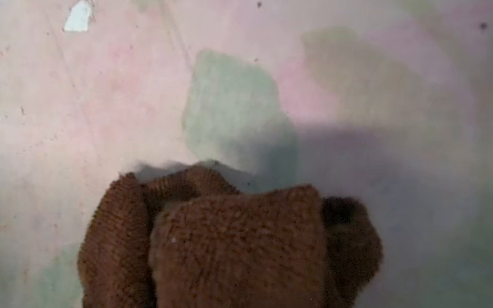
Q1. what is distance of pixel (x=96, y=151) to the camera
A1. ~4.5 inches

Q2. Can you estimate how far pixel (x=96, y=151) is from pixel (x=220, y=95)?
A2. ~1.8 inches

Q3. How far is pixel (x=139, y=16) from pixel (x=276, y=186)?
A3. ~2.7 inches

